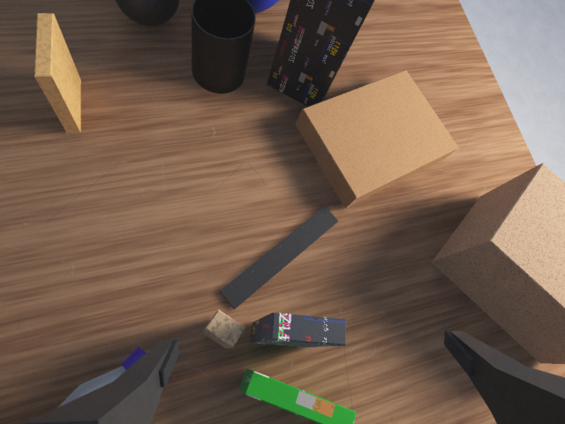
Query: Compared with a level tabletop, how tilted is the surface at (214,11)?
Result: 90°.
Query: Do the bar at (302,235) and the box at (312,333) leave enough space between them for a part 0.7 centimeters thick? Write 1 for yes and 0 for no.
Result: 1
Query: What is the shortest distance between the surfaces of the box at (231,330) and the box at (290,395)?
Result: 2.1 centimeters.
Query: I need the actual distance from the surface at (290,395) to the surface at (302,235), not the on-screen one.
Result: 12.5 centimeters.
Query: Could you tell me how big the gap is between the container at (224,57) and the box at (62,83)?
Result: 9.4 centimeters.
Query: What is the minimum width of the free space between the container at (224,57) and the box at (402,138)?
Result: 6.3 centimeters.
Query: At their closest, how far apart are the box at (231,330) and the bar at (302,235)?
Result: 1.3 centimeters.
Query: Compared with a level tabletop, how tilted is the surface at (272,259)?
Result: 0°.
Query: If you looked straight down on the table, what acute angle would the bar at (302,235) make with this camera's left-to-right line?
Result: 41°.
